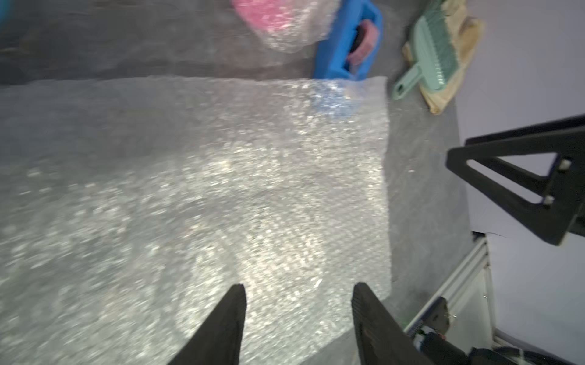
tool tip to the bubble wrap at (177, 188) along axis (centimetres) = 9.9
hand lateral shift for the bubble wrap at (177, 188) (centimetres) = 10.4 to the left
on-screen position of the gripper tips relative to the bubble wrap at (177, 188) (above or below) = below
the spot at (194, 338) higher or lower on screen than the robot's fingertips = lower
